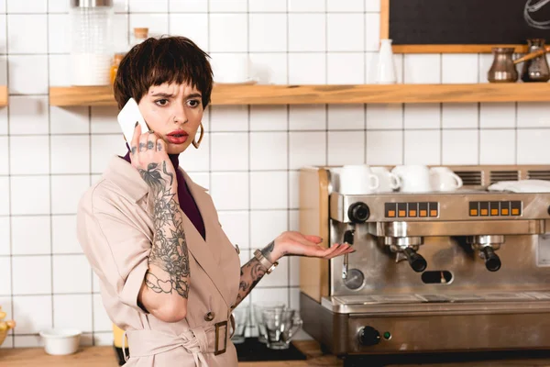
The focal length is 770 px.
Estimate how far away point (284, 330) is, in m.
2.27
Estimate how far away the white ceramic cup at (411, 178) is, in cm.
222.9
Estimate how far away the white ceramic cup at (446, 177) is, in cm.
231.6
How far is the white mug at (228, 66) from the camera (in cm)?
235.4
